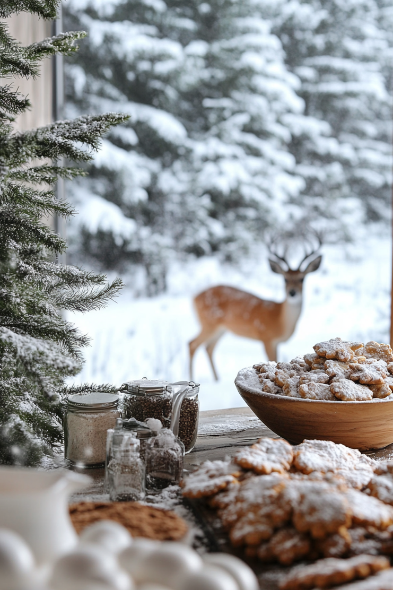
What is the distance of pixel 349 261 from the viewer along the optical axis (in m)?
5.38

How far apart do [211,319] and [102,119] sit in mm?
3138

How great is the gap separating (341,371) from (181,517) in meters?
0.41

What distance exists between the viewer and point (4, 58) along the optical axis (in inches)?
39.0

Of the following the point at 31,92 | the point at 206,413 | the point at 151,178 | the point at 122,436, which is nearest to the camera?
the point at 122,436

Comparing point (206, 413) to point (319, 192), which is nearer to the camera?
point (206, 413)

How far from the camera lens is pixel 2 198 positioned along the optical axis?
1026 mm

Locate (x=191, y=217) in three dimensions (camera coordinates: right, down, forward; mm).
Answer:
(-36, -593, 5117)

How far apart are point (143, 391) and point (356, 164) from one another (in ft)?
15.2

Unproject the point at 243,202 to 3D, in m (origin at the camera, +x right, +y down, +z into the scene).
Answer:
(0.37, -0.72, 5.19)

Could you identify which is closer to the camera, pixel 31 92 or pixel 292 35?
pixel 31 92

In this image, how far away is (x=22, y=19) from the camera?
2644 millimetres

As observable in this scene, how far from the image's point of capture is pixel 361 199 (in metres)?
5.41

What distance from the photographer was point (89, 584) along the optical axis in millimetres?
459

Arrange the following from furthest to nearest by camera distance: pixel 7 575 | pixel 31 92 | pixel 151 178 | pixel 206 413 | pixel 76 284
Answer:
pixel 151 178
pixel 31 92
pixel 206 413
pixel 76 284
pixel 7 575

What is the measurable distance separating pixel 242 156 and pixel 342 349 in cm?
418

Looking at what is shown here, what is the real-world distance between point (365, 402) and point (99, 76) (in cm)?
451

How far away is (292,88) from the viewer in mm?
5195

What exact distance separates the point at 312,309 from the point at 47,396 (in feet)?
15.2

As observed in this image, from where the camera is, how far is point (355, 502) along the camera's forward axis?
28.6 inches

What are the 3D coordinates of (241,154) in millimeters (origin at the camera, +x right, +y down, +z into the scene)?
(351, -1093, 5170)

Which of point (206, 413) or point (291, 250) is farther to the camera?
point (291, 250)

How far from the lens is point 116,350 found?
4994 millimetres
